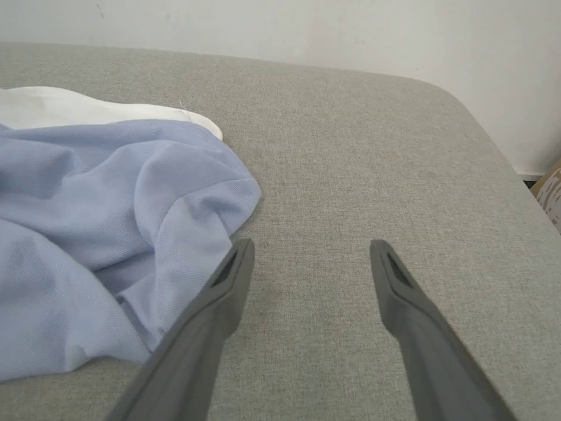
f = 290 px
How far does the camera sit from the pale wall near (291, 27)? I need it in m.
0.511 m.
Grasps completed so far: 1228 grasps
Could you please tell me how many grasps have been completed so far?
So far, 1228 grasps have been completed.
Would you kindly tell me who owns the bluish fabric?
Sorry, the photo can't tell me that.
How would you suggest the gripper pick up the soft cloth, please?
Please pinch a raised fold gently between the fingers and lift it slowly.
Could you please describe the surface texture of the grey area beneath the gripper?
Finely speckled or woven-looking
